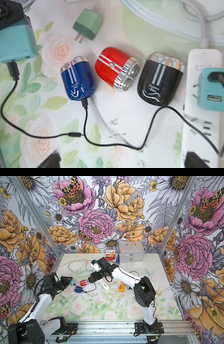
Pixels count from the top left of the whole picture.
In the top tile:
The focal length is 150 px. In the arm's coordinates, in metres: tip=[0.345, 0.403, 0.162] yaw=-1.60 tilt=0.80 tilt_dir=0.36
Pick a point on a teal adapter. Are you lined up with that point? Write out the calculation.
Teal adapter: pixel (213, 89)
Going straight down, the gripper lands at: (158, 135)
Error right in the picture ≈ 0.067 m
Error up in the picture ≈ 0.049 m
Picture right, in the arm's axes = (cos(yaw), sin(yaw)) = (cos(-1.60), sin(-1.60)) = (-0.029, -1.000)
Picture up, in the arm's axes = (-sin(yaw), cos(yaw)) = (1.000, -0.029)
Move = error right * picture right + error up * picture up = 0.067 * (-0.029, -1.000) + 0.049 * (1.000, -0.029) = (0.047, -0.068) m
Goal = tip + move = (0.345, 0.403) + (0.047, -0.068) = (0.392, 0.335) m
Distance to move = sqrt(0.047^2 + (-0.068)^2) = 0.083 m
Lined up (within 0.02 m)? 0.083 >= 0.02, so no
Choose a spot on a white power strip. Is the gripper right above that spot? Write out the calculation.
White power strip: pixel (201, 123)
Going straight down, the gripper lands at: (158, 135)
Error right in the picture ≈ 0.058 m
Error up in the picture ≈ 0.018 m
Picture right, in the arm's axes = (cos(yaw), sin(yaw)) = (cos(-1.60), sin(-1.60)) = (-0.029, -1.000)
Picture up, in the arm's axes = (-sin(yaw), cos(yaw)) = (1.000, -0.029)
Move = error right * picture right + error up * picture up = 0.058 * (-0.029, -1.000) + 0.018 * (1.000, -0.029) = (0.016, -0.059) m
Goal = tip + move = (0.345, 0.403) + (0.016, -0.059) = (0.361, 0.344) m
Distance to move = sqrt(0.016^2 + (-0.059)^2) = 0.061 m
Lined up (within 0.02 m)? 0.061 >= 0.02, so no
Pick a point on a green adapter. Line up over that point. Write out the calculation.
Green adapter: pixel (88, 27)
Going straight down, the gripper lands at: (158, 135)
Error right in the picture ≈ -0.118 m
Error up in the picture ≈ 0.175 m
Picture right, in the arm's axes = (cos(yaw), sin(yaw)) = (cos(-1.60), sin(-1.60)) = (-0.029, -1.000)
Picture up, in the arm's axes = (-sin(yaw), cos(yaw)) = (1.000, -0.029)
Move = error right * picture right + error up * picture up = -0.118 * (-0.029, -1.000) + 0.175 * (1.000, -0.029) = (0.178, 0.113) m
Goal = tip + move = (0.345, 0.403) + (0.178, 0.113) = (0.523, 0.516) m
Distance to move = sqrt(0.178^2 + 0.113^2) = 0.211 m
Lined up before moving (within 0.02 m)? 0.211 >= 0.02, so no
